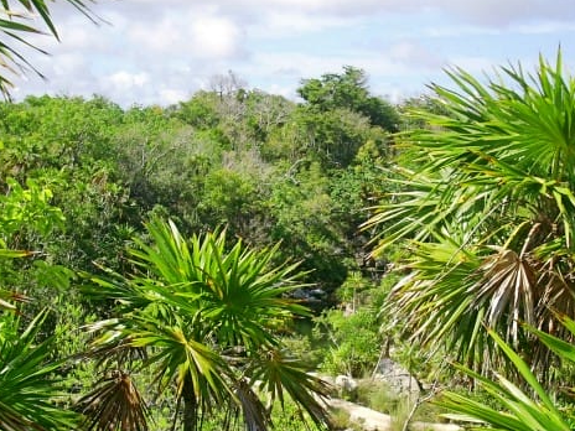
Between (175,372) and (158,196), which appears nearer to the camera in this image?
(175,372)

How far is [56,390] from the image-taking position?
5.29 metres

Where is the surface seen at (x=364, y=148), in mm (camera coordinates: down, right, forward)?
(-2905, 3345, 36131)

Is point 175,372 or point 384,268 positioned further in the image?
point 384,268

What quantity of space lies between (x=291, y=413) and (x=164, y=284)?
5.45 m

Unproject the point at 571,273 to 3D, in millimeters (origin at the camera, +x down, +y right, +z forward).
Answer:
(422, 2084, 6061)

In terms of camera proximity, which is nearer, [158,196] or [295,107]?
[158,196]

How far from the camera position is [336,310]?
80.8 ft

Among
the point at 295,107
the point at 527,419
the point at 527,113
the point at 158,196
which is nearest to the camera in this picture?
the point at 527,419

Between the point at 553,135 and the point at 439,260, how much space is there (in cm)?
129

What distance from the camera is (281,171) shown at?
36640mm

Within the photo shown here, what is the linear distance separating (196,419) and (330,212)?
81.8 ft

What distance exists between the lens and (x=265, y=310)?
6331 millimetres

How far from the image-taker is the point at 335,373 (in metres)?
21.8

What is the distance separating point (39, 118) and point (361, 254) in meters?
12.6

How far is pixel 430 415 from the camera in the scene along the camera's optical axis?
19164 millimetres

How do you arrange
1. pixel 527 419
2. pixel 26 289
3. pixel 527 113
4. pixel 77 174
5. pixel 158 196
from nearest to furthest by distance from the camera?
pixel 527 419 < pixel 527 113 < pixel 26 289 < pixel 77 174 < pixel 158 196

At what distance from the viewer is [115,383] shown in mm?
6075

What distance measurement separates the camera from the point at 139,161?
26.7 m

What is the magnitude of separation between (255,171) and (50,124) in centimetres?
1179

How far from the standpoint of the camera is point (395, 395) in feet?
68.4

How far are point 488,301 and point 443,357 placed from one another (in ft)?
3.17

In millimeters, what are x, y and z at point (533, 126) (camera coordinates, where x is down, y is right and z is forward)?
(-635, 1764, 5972)
